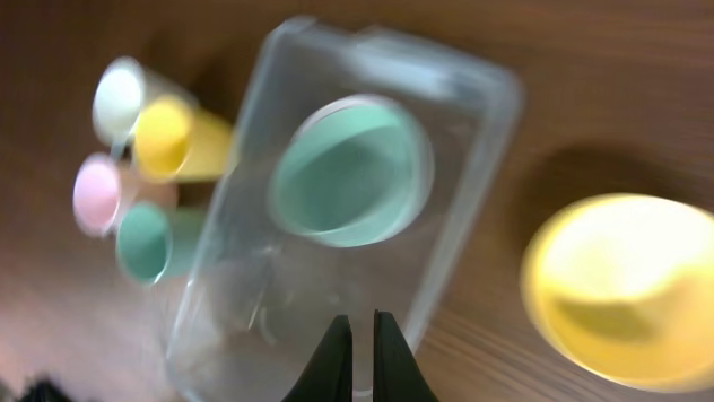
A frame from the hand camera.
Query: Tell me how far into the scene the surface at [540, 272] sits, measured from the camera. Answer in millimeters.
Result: 269 millimeters
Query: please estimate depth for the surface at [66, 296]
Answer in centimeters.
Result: 53.7 centimeters
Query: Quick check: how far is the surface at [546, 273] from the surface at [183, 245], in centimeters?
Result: 31.9 centimeters
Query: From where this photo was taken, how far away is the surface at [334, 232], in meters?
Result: 0.306 meters
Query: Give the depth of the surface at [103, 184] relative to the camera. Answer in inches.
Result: 16.3 inches
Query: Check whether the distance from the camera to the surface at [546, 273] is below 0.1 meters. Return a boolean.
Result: false
